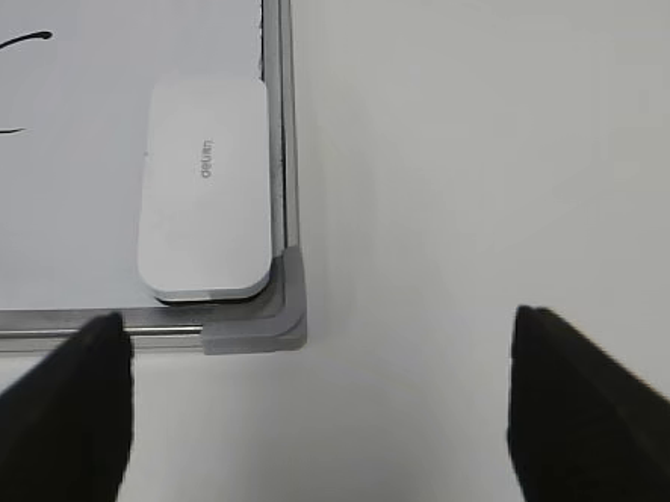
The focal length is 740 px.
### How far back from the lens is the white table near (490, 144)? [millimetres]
430

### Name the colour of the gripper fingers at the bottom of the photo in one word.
Black

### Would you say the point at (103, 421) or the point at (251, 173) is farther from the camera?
point at (251, 173)

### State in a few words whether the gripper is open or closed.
The gripper is open.

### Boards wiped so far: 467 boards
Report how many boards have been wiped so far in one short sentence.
So far, 467 boards have been wiped.

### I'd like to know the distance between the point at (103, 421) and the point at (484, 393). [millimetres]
267

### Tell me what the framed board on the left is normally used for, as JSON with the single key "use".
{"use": "writing and drawing with erasable markers"}

